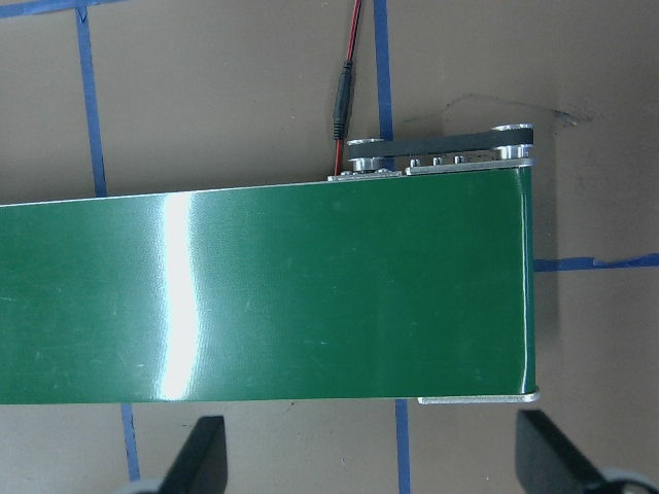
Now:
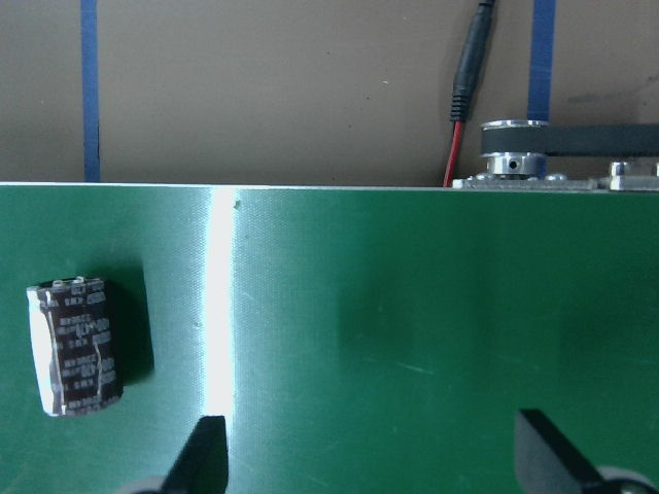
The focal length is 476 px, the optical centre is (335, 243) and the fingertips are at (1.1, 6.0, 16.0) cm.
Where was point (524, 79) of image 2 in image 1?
[376, 110]
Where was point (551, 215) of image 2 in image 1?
[381, 191]
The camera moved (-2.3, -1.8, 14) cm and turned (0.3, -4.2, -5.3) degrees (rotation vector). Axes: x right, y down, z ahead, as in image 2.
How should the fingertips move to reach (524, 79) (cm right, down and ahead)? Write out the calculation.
Same point in image 1: (376, 110)
Lens distortion: small
With the camera's turn undone = (376, 110) rotated by (-0.3, 4.2, 5.3) degrees = (423, 117)
Parallax in x = 423 - 524 = -101 px
Pixels from centre = 423 - 335 = 88 px
Depth = (focal length * move right - pixels from centre * move ahead) / parallax = (476 * (-2.3) - 88 * 14) / (-101) = (-1094.8 - 1232) / (-101) = -2326.8 / (-101) = 23.0 cm
Right of the camera = (x - centre x) * depth / focal length = (524 - 335) * 23.0 / 476 = 9.1 cm
Down from the camera = (y - centre y) * depth / focal length = (79 - 243) * 23.0 / 476 = -7.9 cm
Offset = (right, down, depth) - fingertips = (9.1, -7.9, 23.0) - (1.1, 6.0, 16.0) = (8.0, -13.9, 7.0) cm
Would the fingertips close on that exact spot? no
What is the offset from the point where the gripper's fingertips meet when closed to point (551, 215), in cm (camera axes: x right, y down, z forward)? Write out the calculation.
Same point in image 1: (381, 191)
Lens distortion: small
With the camera's turn undone = (381, 191) rotated by (-0.3, 4.2, 5.3) degrees = (421, 199)
Parallax in x = 421 - 551 = -130 px
Pixels from centre = 421 - 335 = 86 px
Depth = (focal length * move right - pixels from centre * move ahead) / parallax = (476 * (-2.3) - 86 * 14) / (-130) = (-1094.8 - 1204) / (-130) = -2298.8 / (-130) = 17.7 cm
Right of the camera = (x - centre x) * depth / focal length = (551 - 335) * 17.7 / 476 = 8.0 cm
Down from the camera = (y - centre y) * depth / focal length = (215 - 243) * 17.7 / 476 = -1.0 cm
Offset = (right, down, depth) - fingertips = (8.0, -1.0, 17.7) - (1.1, 6.0, 16.0) = (6.9, -7.0, 1.7) cm
Would the fingertips close on that exact spot? no
